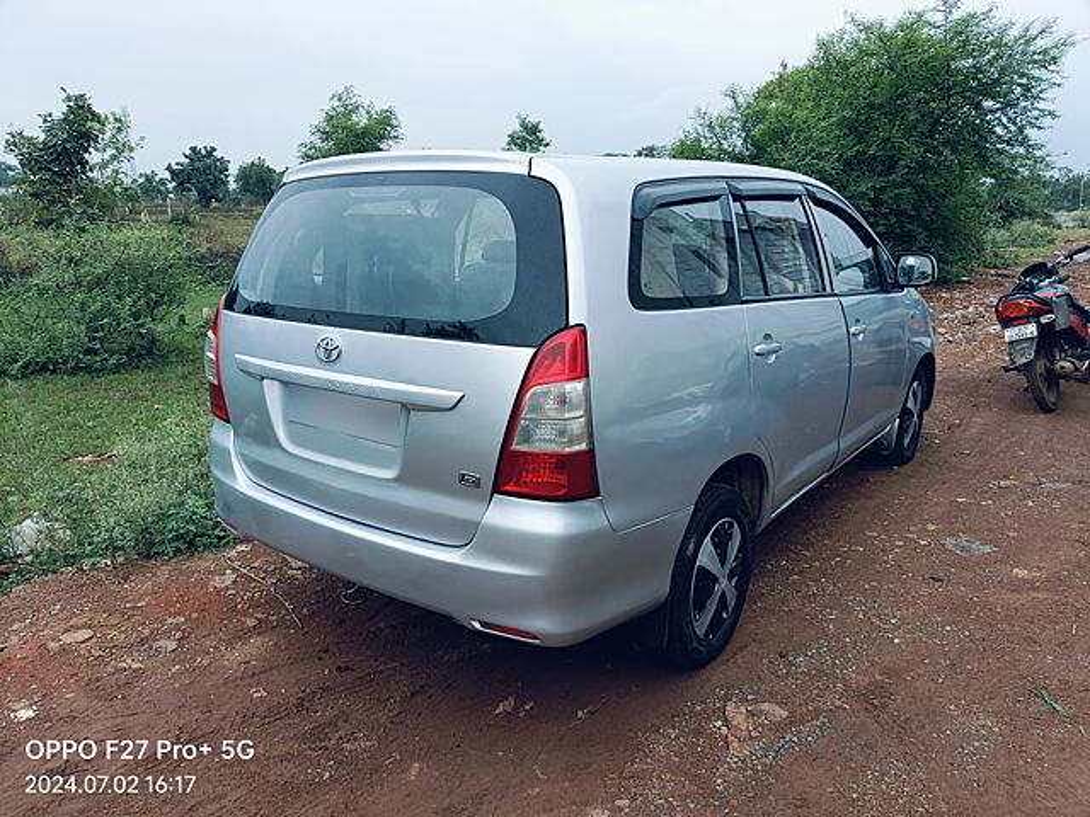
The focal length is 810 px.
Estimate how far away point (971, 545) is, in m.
4.180
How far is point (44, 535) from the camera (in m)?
4.195
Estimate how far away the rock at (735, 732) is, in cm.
273.2
